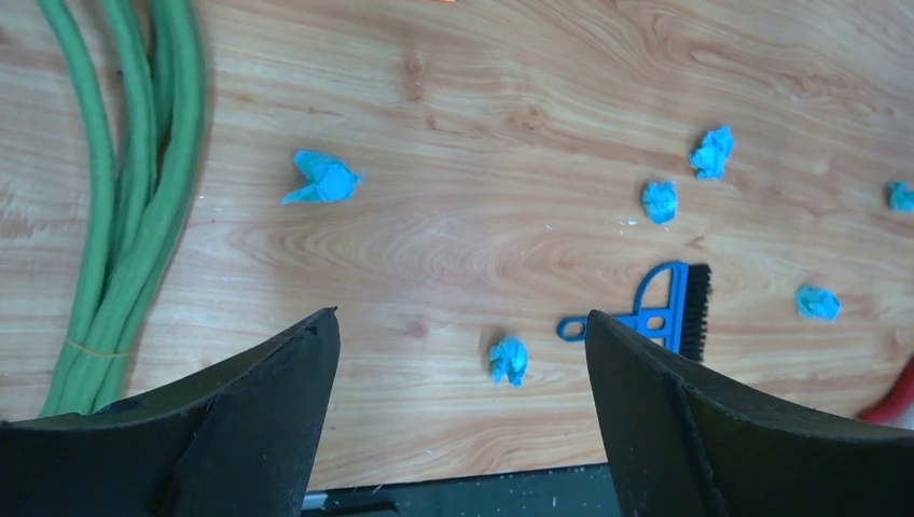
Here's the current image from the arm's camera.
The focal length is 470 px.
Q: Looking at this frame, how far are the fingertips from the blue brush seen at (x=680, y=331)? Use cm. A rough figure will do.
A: 33 cm
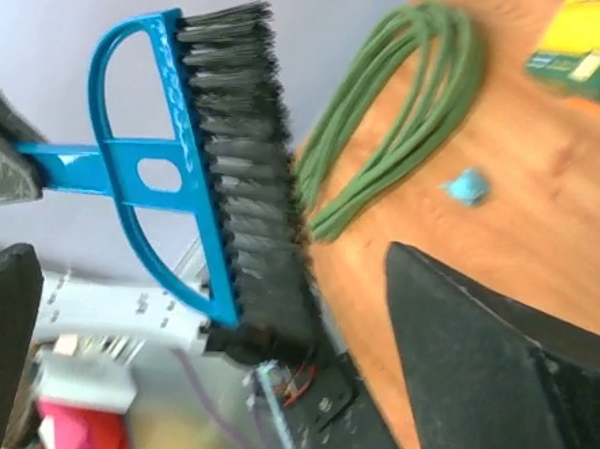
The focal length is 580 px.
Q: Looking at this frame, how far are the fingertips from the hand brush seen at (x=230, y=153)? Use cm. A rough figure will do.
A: 3 cm
